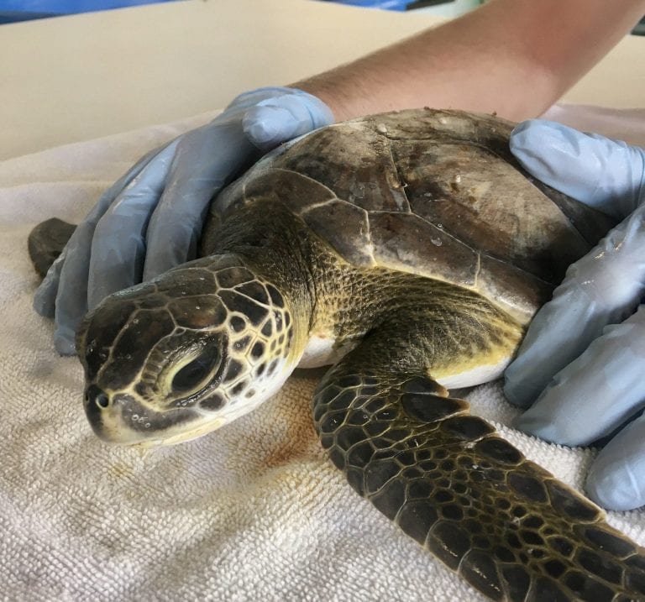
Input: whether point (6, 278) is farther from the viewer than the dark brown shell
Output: yep
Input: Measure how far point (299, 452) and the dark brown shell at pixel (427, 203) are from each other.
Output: about 0.12 m
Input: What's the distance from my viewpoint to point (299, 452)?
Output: about 0.35 m
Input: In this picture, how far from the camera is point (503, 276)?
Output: about 0.37 m
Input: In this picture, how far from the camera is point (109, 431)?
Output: about 0.32 m
